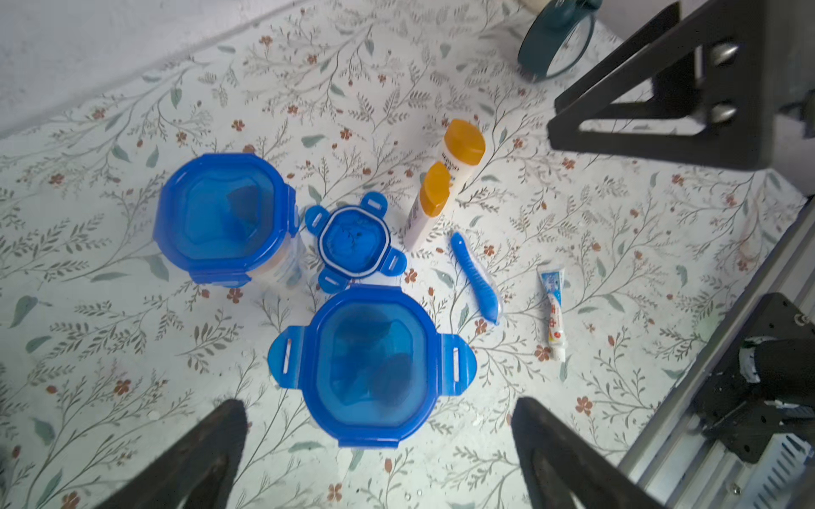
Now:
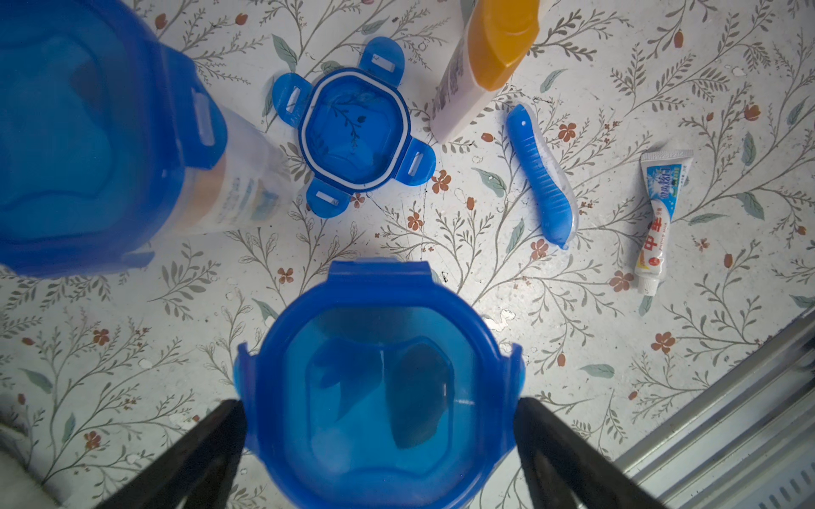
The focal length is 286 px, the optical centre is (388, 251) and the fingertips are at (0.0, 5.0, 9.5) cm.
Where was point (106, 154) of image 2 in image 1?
[246, 226]
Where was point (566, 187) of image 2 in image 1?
[493, 284]
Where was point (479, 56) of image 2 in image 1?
[424, 202]
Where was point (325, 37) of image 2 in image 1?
[340, 189]
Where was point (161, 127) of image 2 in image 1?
[283, 214]
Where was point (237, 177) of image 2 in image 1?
[291, 251]
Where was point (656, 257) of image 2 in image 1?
[558, 331]
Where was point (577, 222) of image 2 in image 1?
[504, 308]
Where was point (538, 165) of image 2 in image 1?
[472, 267]
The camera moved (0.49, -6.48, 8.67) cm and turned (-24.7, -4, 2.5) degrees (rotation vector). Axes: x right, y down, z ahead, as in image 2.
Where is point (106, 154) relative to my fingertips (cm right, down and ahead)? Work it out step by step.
Match in image 1: (246, 226)
Lens distortion: small
With the camera's turn undone = (246, 226) rotated by (24.7, 4, -2.5) degrees = (249, 98)
Disparity in x = 249 - 106 = 143 px
Pixels from centre = 249 - 388 = -139 px
Depth = (focal length * move right - pixels from centre * move ahead) / disparity = (286 * 0.49 - (-139) * 8.67) / 143 = (140.14 - (-1205.13)) / 143 = 1345.27 / 143 = 9.4 cm
Right of the camera = (x - centre x) * depth / focal length = (106 - 388) * 9.4 / 286 = -9.3 cm
Down from the camera = (y - centre y) * depth / focal length = (154 - 251) * 9.4 / 286 = -3.2 cm
From the fingertips = (right, down, depth) - fingertips = (-9.3, -3.2, 9.4) - (0.0, 5.0, 9.5) = (-9.3, -8.2, -0.1) cm
Would the fingertips close on that exact spot? no
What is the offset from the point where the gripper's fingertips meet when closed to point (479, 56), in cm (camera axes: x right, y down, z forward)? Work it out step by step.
Match in image 1: (424, 202)
Lens distortion: small
With the camera's turn undone = (424, 202) rotated by (24.7, 4, -2.5) degrees = (448, 51)
Disparity in x = 448 - 479 = -31 px
Pixels from centre = 448 - 388 = 60 px
Depth = (focal length * move right - pixels from centre * move ahead) / disparity = (286 * 0.49 - 60 * 8.67) / (-31) = (140.14 - 520.2) / (-31) = -380.06 / (-31) = 12.3 cm
Right of the camera: about 4.0 cm
Down from the camera: about -7.9 cm
From the fingertips = (right, down, depth) - fingertips = (4.0, -7.9, 12.3) - (0.0, 5.0, 9.5) = (4.0, -12.9, 2.8) cm
Would the fingertips close on that exact spot? no
